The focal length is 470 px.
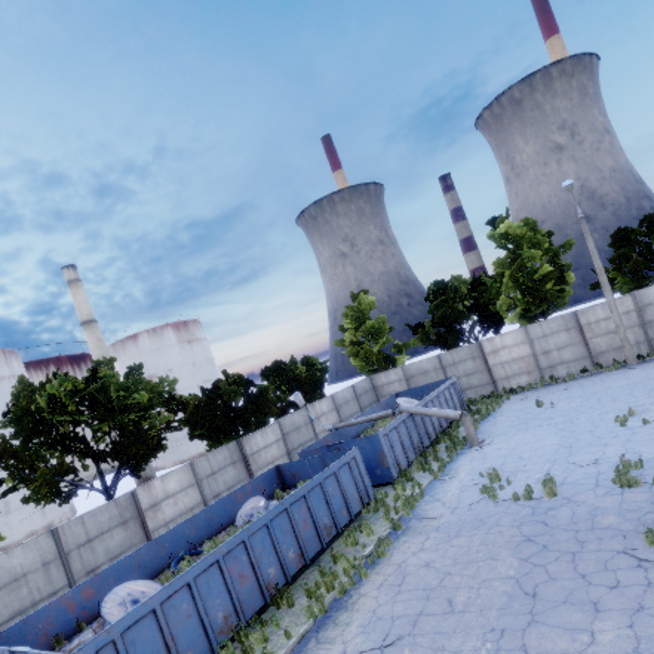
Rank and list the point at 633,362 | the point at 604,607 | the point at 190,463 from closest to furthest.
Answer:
the point at 604,607
the point at 190,463
the point at 633,362

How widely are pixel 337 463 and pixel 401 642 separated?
7.94m

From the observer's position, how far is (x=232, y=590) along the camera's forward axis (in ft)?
37.4

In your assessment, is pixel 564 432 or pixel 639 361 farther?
pixel 639 361

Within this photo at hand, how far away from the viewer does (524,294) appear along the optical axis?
29.6 meters

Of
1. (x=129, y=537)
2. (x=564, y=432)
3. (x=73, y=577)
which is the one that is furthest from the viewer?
(x=564, y=432)

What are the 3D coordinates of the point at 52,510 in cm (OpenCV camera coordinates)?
(-2510, 1702, 4186)

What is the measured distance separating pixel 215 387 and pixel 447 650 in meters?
19.7

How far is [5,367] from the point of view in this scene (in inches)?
1713

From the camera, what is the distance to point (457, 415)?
2106 centimetres

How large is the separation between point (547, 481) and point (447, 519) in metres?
3.15

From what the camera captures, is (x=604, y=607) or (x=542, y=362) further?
(x=542, y=362)

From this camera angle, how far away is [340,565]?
43.1 ft

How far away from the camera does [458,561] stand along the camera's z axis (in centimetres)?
1141

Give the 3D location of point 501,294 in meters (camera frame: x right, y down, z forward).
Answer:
(13.10, -2.21, 35.94)

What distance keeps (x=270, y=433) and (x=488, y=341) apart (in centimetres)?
1561

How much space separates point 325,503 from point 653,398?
1400 cm

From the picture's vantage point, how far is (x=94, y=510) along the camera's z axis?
1604 centimetres

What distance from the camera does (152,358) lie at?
5883cm

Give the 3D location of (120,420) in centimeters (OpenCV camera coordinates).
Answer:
(-868, 404, 1964)

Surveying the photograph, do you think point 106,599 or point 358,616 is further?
point 106,599

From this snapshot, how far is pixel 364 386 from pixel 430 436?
1097cm

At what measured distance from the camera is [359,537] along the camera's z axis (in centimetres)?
1508
